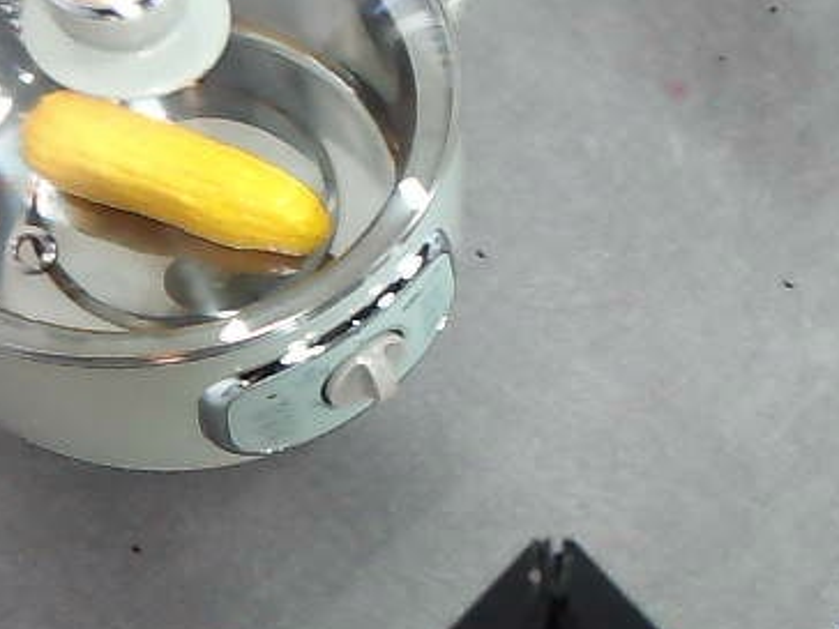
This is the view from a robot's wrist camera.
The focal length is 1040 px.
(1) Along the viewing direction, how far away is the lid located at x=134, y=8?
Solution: ~34.5 cm
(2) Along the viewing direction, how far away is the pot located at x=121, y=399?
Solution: ~38.1 cm
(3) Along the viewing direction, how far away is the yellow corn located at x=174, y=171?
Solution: ~43.4 cm
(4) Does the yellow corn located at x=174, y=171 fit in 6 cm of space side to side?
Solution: yes
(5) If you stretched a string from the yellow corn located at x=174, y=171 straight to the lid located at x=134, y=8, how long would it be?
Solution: ~9.8 cm
